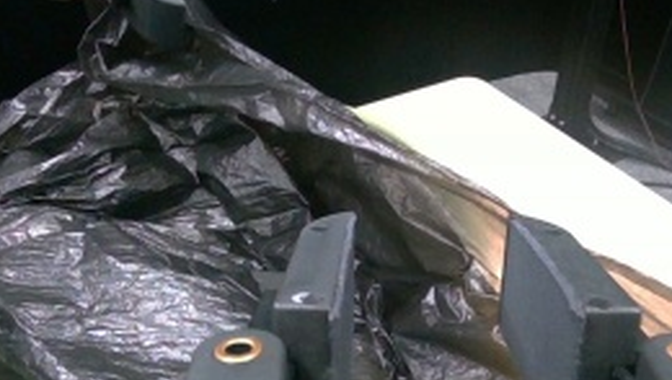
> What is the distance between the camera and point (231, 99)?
21.8cm
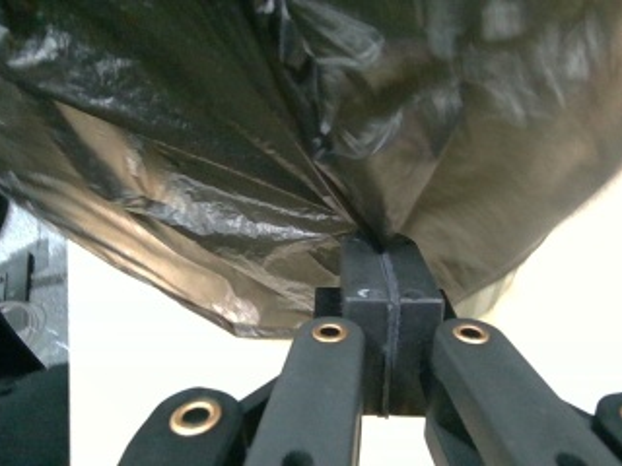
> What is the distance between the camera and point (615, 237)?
20.5cm
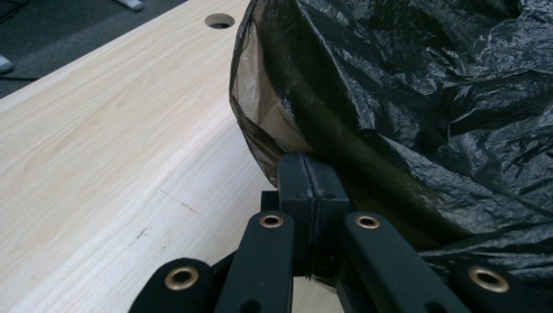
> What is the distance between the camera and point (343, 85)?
10.3cm
